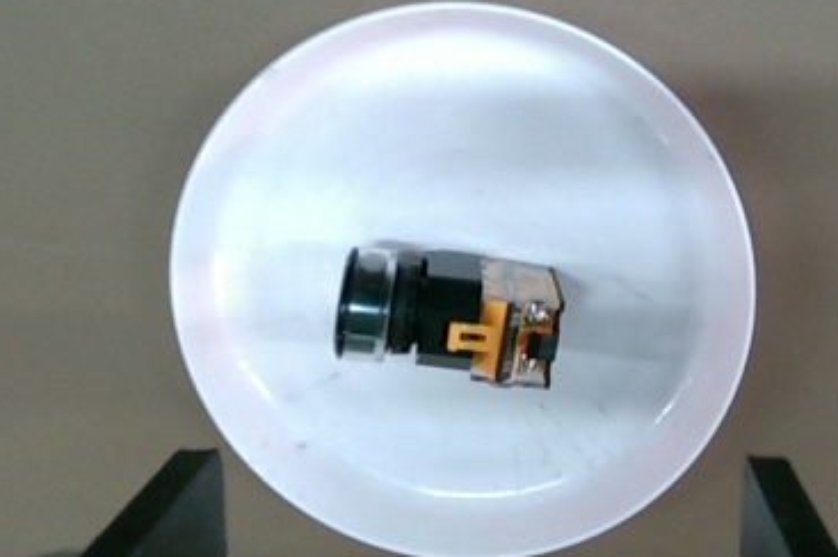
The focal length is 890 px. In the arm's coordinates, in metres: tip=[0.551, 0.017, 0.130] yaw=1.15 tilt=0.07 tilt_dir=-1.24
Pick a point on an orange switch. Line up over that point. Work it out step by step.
Orange switch: at (453, 313)
Going straight down, the gripper lands at: (525, 304)
Offset right in the picture ≈ -0.021 m
Offset up in the picture ≈ -0.002 m
Picture right, in the arm's axes = (cos(yaw), sin(yaw)) = (cos(1.15), sin(1.15)) = (0.408, 0.913)
Picture up, in the arm's axes = (-sin(yaw), cos(yaw)) = (-0.913, 0.408)
Move = offset right × picture right + offset up × picture up = -0.021 × (0.408, 0.913) + (-0.002) × (-0.913, 0.408) = (-0.007, -0.020) m
Target = tip + move = (0.551, 0.017) + (-0.007, -0.020) = (0.544, -0.003) m
Distance to move = √((-0.007)² + (-0.020)²) = 0.021 m
Lined up before the move (within 0.02 m)? 0.021 ≥ 0.02, so no
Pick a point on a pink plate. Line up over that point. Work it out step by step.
Pink plate: at (270, 222)
Going straight down, the gripper lands at: (525, 304)
Offset right in the picture ≈ -0.086 m
Offset up in the picture ≈ 0.018 m
Picture right, in the arm's axes = (cos(yaw), sin(yaw)) = (cos(1.15), sin(1.15)) = (0.408, 0.913)
Picture up, in the arm's axes = (-sin(yaw), cos(yaw)) = (-0.913, 0.408)
Move = offset right × picture right + offset up × picture up = -0.086 × (0.408, 0.913) + 0.018 × (-0.913, 0.408) = (-0.052, -0.071) m
Target = tip + move = (0.551, 0.017) + (-0.052, -0.071) = (0.499, -0.054) m
Distance to move = √((-0.052)² + (-0.071)²) = 0.088 m
Lined up before the move (within 0.02 m)? 0.088 ≥ 0.02, so no
